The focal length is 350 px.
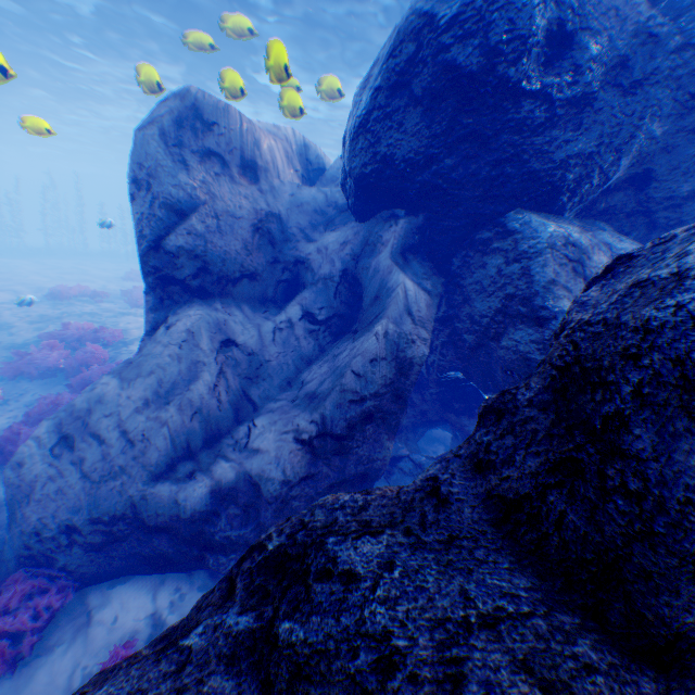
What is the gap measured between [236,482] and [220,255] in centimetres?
390

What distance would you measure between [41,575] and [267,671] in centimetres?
588

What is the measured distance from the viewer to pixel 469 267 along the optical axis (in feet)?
19.2

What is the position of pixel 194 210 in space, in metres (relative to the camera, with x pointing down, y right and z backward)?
(-2.43, -2.70, -6.15)

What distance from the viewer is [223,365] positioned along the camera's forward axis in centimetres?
593

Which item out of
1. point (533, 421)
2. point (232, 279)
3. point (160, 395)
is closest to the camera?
point (533, 421)

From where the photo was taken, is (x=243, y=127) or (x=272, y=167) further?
(x=272, y=167)

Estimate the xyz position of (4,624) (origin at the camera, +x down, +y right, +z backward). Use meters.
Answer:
(3.76, -4.64, -4.71)

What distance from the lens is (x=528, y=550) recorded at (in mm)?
1424

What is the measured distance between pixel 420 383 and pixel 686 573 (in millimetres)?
6601

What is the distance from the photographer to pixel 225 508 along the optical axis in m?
5.00

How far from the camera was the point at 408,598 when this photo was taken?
138 centimetres

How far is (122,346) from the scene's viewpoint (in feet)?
40.1

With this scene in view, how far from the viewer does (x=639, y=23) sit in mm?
4492

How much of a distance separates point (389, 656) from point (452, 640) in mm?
233

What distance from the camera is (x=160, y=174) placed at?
5.81 metres

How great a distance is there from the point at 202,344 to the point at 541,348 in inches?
198

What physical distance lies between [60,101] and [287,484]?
3824 cm

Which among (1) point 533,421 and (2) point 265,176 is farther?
(2) point 265,176

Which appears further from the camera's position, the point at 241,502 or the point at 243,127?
the point at 243,127

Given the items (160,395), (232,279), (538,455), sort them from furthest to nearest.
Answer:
(232,279) > (160,395) > (538,455)

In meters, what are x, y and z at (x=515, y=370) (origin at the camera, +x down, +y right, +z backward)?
(0.30, 2.17, -4.50)

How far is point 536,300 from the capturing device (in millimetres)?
4344
